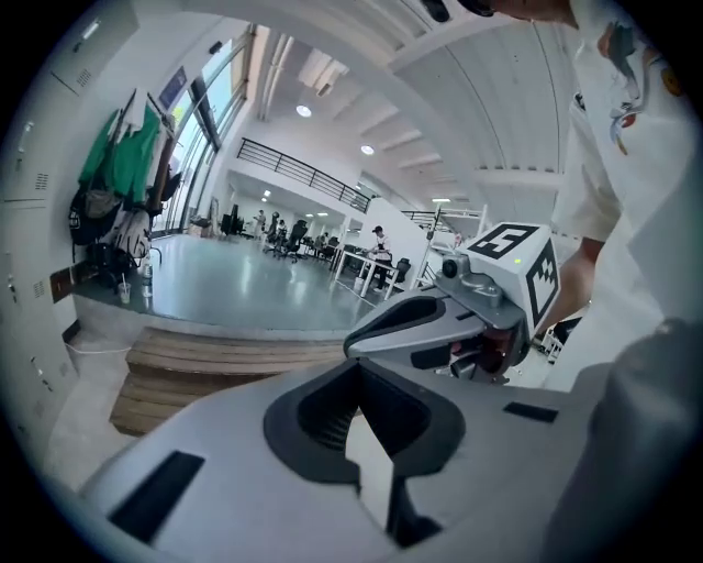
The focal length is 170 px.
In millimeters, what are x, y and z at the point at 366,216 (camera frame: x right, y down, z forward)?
(638, -2993, 7592)

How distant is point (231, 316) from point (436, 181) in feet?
31.61

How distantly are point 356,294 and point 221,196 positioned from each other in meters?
5.99

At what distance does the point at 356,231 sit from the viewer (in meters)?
7.80

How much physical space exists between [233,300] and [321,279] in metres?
2.19

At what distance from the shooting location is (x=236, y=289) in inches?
63.77

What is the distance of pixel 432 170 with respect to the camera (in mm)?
6460

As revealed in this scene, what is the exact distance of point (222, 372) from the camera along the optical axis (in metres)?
0.74

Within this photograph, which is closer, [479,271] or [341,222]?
[479,271]

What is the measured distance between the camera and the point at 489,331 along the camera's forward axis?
0.10 m

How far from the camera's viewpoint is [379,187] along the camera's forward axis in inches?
301.19

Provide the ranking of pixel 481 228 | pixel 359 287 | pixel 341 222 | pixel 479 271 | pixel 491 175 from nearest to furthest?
pixel 479 271 → pixel 481 228 → pixel 491 175 → pixel 359 287 → pixel 341 222

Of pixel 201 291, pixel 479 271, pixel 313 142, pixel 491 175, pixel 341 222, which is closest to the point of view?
pixel 479 271

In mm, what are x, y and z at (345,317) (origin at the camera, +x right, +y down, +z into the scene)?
(-91, 470, 1995)

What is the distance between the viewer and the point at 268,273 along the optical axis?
2654mm

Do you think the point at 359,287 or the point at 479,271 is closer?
the point at 479,271

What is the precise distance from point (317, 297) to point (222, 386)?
1.70m

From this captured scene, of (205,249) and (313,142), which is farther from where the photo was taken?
(313,142)

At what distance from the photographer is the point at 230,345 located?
959mm

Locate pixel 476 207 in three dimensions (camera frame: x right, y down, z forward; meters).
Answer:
(2.282, -1.329, 2.520)

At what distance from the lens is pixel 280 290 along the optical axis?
6.887 feet

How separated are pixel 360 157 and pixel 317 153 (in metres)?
2.03

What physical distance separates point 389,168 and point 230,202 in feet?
24.94
